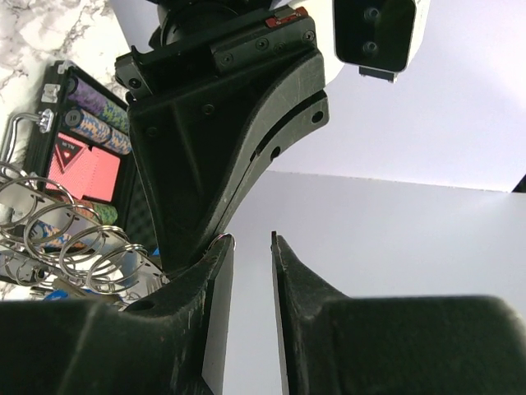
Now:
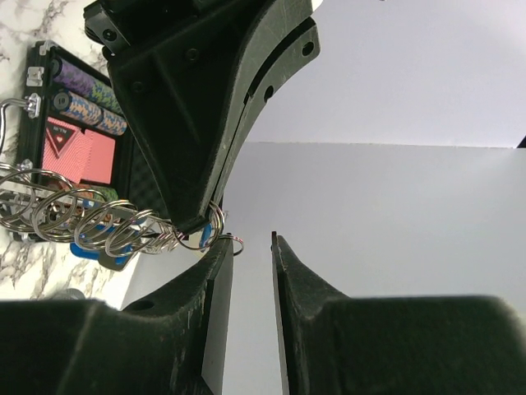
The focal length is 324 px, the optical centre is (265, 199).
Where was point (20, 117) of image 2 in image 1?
[31, 130]
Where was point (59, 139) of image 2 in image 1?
[66, 154]
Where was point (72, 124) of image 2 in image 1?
[81, 141]
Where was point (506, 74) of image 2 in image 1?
[503, 121]
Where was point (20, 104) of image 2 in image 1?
[33, 119]
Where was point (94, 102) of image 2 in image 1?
[104, 121]
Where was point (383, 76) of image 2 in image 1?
[385, 115]
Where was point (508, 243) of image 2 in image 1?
[504, 286]
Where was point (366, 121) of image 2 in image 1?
[366, 156]
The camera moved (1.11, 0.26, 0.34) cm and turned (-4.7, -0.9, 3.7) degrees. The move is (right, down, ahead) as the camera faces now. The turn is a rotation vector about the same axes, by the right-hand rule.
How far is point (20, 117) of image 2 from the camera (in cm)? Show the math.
Same point in image 1: (31, 130)
Lens distortion: small
Without the rotation = (31, 130) rotated by (4.7, 0.9, -3.7) degrees = (29, 118)
Disparity in x = 29 - 20 = 9 px, too small to triangulate
Depth by eye ~ 46.7 cm
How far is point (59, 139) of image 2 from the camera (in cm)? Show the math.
Same point in image 1: (66, 154)
Lens distortion: small
Without the rotation = (66, 154) rotated by (4.7, 0.9, -3.7) degrees = (67, 140)
Disparity in x = 67 - 59 = 8 px, too small to triangulate
Depth by eye ~ 51.1 cm
